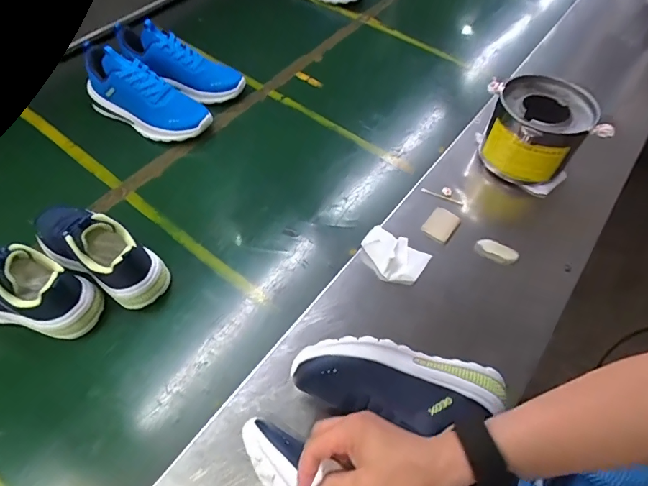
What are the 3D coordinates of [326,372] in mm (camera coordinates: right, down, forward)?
(2, 133, 439)

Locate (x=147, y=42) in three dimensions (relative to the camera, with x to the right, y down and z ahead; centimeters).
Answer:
(-31.2, -35.6, 74.4)

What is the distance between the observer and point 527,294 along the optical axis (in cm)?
58.6

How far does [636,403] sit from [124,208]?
67.2cm

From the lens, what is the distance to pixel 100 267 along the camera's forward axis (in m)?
0.532

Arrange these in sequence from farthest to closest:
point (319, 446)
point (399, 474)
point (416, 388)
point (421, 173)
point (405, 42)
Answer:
1. point (405, 42)
2. point (421, 173)
3. point (416, 388)
4. point (319, 446)
5. point (399, 474)

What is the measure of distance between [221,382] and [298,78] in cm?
62.5

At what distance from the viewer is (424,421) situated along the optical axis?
411 millimetres

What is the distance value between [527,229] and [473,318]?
176 mm

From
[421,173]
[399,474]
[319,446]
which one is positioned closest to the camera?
[399,474]

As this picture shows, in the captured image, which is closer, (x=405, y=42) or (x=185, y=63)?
(x=185, y=63)

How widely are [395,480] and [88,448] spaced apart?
0.374 metres

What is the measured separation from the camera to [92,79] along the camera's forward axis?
729mm

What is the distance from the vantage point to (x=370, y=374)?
431 millimetres

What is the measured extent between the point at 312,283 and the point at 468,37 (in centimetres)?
88.4

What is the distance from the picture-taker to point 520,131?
604 millimetres

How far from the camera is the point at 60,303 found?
505mm

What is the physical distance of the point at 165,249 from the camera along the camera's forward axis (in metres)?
0.636

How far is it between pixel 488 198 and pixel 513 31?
65.8cm

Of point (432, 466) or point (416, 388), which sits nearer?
point (432, 466)

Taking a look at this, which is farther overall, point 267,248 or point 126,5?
point 126,5

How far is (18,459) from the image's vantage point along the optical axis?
0.479 m

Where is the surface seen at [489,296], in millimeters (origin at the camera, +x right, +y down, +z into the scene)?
(229, 74, 591)
